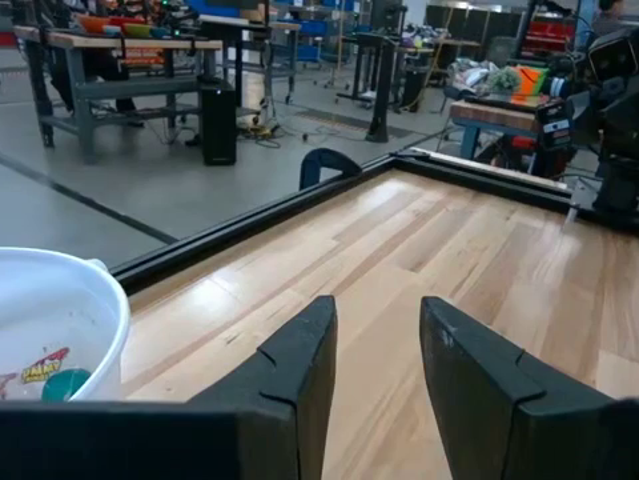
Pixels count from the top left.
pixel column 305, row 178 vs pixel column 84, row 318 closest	pixel column 84, row 318
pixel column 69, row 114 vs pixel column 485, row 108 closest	pixel column 485, row 108
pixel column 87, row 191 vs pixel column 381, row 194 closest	pixel column 381, row 194
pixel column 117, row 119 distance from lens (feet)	11.3
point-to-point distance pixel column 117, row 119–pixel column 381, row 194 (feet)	11.0
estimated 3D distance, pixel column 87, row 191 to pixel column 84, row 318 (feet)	9.8
